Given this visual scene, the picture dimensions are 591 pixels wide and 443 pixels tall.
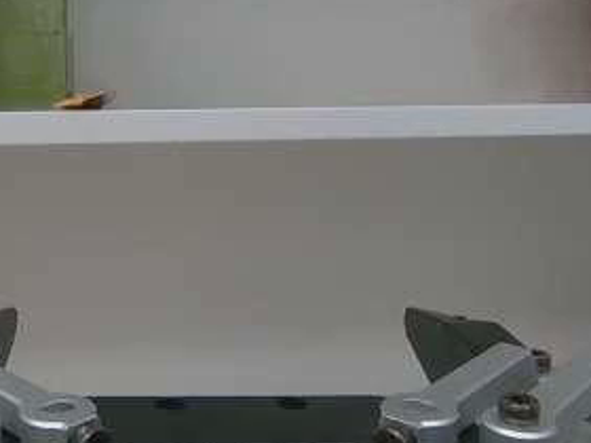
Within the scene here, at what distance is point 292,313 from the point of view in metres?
0.741

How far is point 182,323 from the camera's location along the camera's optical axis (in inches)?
28.28

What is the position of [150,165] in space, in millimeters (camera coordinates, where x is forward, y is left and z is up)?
(692, 123, 47)

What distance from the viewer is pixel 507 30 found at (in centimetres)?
75.5

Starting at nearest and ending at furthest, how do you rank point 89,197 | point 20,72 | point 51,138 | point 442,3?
1. point 51,138
2. point 20,72
3. point 89,197
4. point 442,3

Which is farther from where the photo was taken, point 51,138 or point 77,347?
point 77,347

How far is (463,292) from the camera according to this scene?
777 millimetres

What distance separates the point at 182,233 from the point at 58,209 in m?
0.107

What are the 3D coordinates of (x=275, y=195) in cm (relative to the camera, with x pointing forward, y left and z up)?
(72.3, 1.9, 2.3)

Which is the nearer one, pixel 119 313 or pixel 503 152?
pixel 119 313

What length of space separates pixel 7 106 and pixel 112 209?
169 mm

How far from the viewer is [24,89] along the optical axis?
0.541 meters

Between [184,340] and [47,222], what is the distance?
0.510 feet

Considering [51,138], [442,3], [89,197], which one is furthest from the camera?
[442,3]

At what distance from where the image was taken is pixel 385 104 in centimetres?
73.3

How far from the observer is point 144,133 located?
0.450m

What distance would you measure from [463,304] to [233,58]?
11.85 inches

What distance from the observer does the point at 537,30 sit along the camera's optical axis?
2.499ft

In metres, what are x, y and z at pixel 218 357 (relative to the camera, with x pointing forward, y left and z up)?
(0.730, 0.068, -0.117)

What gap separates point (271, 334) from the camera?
29.09 inches

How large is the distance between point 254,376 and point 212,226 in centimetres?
13.7

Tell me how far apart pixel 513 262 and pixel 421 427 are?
66.9 centimetres
